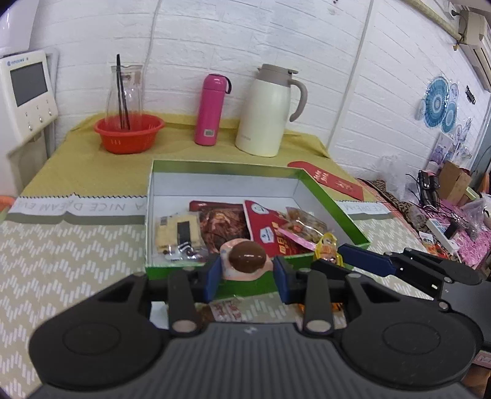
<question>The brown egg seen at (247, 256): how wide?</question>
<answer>23 millimetres</answer>
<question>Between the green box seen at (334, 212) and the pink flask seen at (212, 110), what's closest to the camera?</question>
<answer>The green box</answer>
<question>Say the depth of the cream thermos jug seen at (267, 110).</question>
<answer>572 millimetres</answer>
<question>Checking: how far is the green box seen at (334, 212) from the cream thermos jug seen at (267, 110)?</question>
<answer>353 millimetres</answer>
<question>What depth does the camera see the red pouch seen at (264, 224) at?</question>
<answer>323 millimetres</answer>
